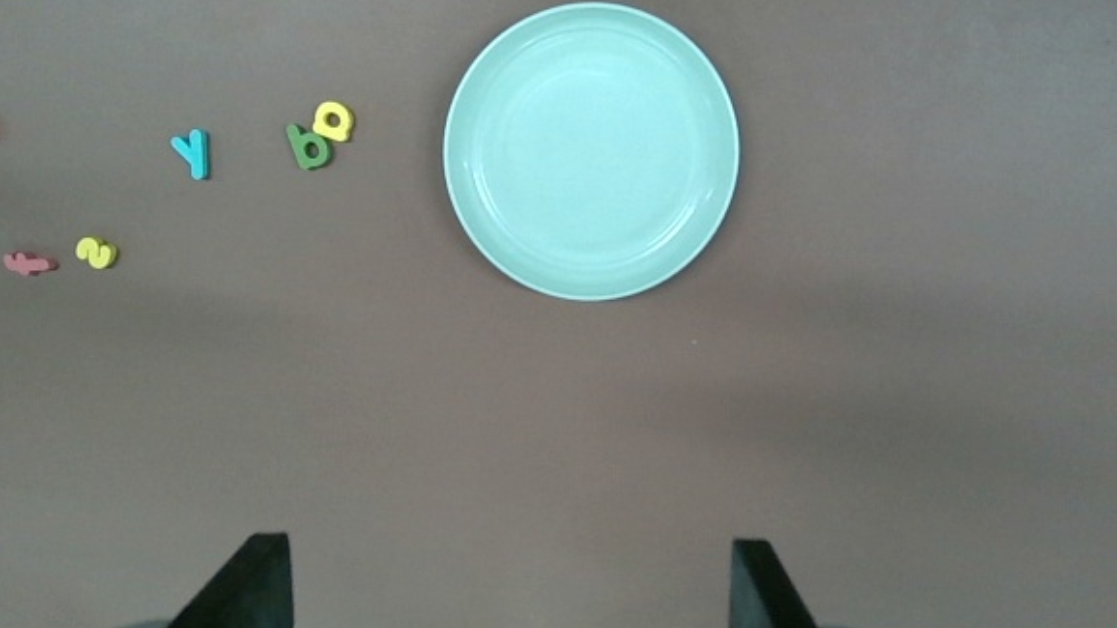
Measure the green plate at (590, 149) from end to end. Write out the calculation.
Physical size ≈ 19.7 cm
Edge pixels: (590, 4), (590, 298)
Size in the image = 298 - 4 = 294 px
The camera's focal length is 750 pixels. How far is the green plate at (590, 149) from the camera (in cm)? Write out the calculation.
Distance from the camera = focal length · physical size / size in the image = 750 · 19.7 / 294 = 50.3 cm
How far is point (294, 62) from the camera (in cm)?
51.9
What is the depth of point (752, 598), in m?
0.130
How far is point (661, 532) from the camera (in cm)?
59.4
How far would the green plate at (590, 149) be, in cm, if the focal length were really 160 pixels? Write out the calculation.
Distance from the camera = focal length · physical size / size in the image = 160 · 19.7 / 294 = 10.7 cm
